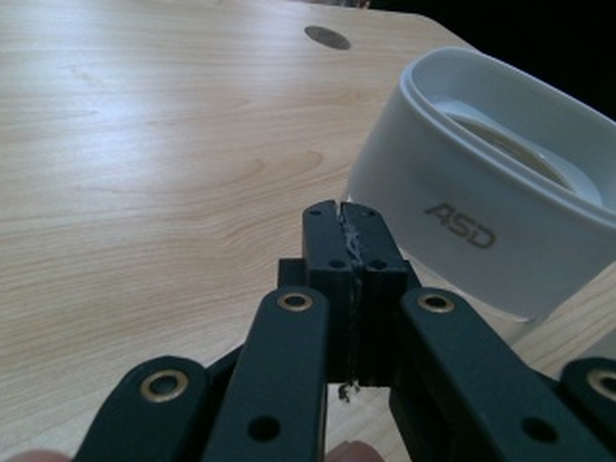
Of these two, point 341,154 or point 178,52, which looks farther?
point 178,52

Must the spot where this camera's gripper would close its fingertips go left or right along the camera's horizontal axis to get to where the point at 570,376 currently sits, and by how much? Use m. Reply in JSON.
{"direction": "right", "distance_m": 0.029}

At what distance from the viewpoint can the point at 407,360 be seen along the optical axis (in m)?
0.075

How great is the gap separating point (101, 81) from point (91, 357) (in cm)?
17.7

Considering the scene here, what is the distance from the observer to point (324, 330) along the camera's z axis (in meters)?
0.066

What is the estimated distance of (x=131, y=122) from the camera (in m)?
0.227

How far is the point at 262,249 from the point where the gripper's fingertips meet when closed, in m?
0.084

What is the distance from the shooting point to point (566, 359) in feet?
0.678

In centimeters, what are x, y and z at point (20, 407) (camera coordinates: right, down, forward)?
(-8.5, 5.2, 12.0)

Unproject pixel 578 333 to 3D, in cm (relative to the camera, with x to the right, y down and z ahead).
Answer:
(14.2, 5.4, 22.2)

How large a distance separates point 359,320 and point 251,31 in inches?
13.62

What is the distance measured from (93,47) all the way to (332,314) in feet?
0.896

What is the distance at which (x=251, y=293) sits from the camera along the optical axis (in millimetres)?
174

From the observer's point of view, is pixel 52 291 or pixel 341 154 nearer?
pixel 52 291

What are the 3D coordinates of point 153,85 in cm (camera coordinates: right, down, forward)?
(-9.7, -9.1, 25.8)

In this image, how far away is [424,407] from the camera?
0.071 metres

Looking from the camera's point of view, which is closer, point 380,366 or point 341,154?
point 380,366

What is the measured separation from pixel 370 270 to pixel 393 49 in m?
0.428

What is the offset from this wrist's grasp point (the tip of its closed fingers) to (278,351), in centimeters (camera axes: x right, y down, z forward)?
(-1.1, 1.0, -5.2)

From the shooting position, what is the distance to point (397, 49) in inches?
17.85

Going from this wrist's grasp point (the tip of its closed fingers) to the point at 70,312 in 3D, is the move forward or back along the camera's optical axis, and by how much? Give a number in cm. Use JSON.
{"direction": "forward", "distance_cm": 3.0}

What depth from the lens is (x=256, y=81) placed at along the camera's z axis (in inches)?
11.96

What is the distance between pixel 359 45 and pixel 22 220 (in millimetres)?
361

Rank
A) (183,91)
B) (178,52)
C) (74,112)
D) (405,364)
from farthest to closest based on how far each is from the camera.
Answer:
1. (178,52)
2. (183,91)
3. (74,112)
4. (405,364)

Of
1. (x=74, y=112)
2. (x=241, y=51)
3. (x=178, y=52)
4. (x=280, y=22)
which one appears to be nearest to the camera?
(x=74, y=112)

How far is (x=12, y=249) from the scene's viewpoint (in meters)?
0.153

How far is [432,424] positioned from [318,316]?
0.025 meters
